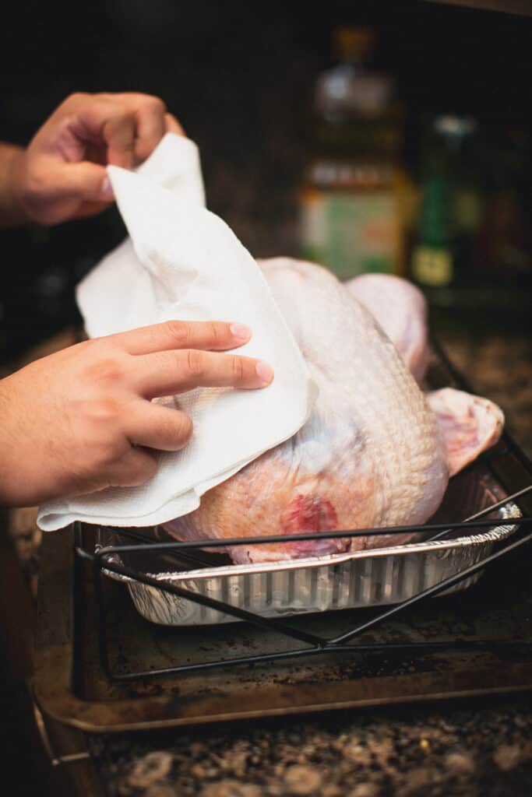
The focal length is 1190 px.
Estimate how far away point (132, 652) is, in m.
0.660
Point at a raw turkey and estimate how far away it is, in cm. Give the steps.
Location: (350, 426)
Edge pixels: (280, 560), (413, 289)
Span in pixels = √((413 − 280)² + (560 − 289)²) = 302 px
Actual span ≈ 17.5 cm
Distance from the camera = focal length × actual span ÷ span in pixels = 1190 × 17.5 ÷ 302 = 69.0 cm
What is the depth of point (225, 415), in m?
0.660
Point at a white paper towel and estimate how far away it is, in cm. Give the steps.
Location: (188, 290)
Edge pixels: (178, 137), (195, 507)
Span in pixels = √((195 − 178)² + (507 − 137)²) = 370 px
Actual span ≈ 21.2 cm
Distance from the camera = focal length × actual span ÷ span in pixels = 1190 × 21.2 ÷ 370 = 68.2 cm
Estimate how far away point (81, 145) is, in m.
0.858
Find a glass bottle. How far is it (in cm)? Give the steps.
Location: (355, 166)
Edge pixels: (355, 28), (355, 274)
Span in pixels = 274 − 28 = 246 px
Actual span ≈ 25.5 cm
Distance from the camera = focal length × actual span ÷ span in pixels = 1190 × 25.5 ÷ 246 = 123.4 cm
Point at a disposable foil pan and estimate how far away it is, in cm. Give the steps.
Location: (329, 571)
Edge pixels: (138, 606), (514, 527)
Span in pixels = √((514 − 138)² + (606 − 527)²) = 384 px
Actual span ≈ 21.4 cm
Distance from the camera = focal length × actual span ÷ span in pixels = 1190 × 21.4 ÷ 384 = 66.3 cm
